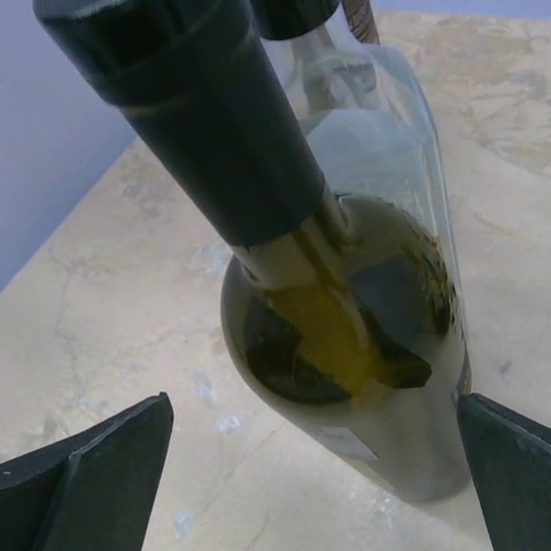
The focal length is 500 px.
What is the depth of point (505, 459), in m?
0.110
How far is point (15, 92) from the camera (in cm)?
49.4
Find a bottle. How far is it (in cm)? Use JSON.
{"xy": [342, 324], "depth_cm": 13.4}
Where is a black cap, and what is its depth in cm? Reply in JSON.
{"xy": [165, 54], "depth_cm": 7.1}
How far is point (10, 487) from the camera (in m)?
0.073
